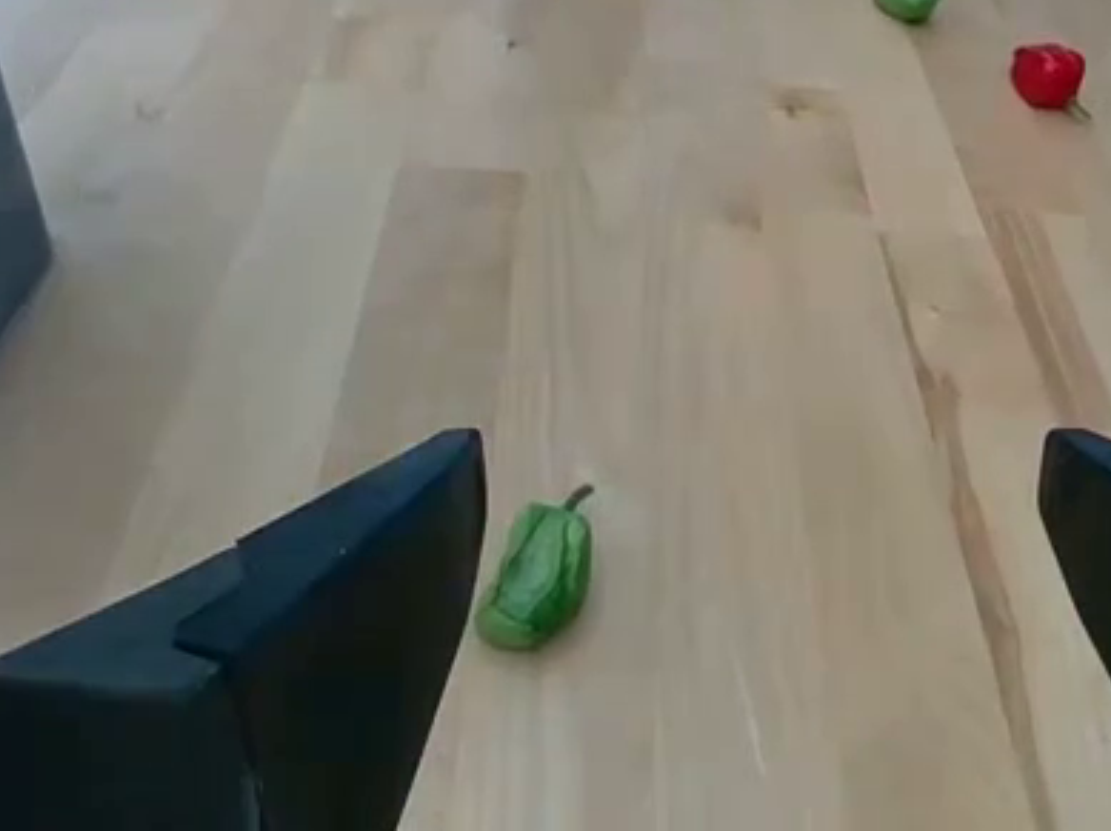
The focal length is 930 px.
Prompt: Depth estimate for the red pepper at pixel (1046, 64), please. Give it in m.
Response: 0.440 metres

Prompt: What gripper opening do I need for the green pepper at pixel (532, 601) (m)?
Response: 0.021 metres

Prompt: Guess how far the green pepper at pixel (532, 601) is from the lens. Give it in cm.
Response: 22.6 centimetres

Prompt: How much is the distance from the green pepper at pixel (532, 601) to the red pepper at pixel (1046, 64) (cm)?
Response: 35.7 centimetres

